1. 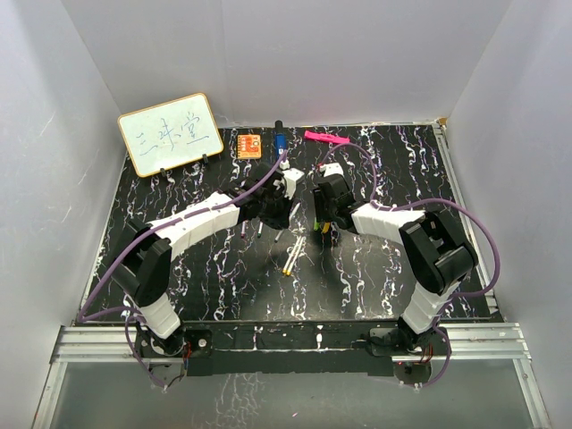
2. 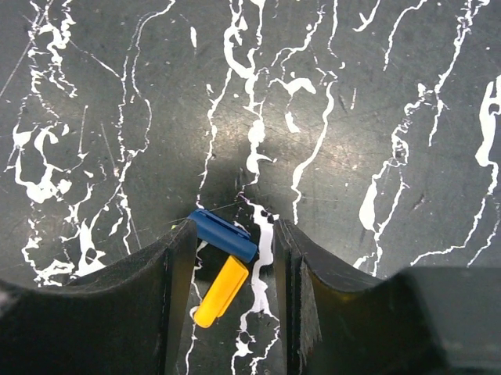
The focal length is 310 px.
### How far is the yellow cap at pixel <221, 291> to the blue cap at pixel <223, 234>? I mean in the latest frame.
1.2 inches

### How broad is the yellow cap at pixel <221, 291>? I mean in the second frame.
0.6 inches

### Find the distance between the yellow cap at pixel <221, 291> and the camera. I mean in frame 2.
6.6 inches

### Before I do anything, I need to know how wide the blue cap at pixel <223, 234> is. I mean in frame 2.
0.6 inches

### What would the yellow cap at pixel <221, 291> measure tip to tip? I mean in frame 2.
1.6 inches

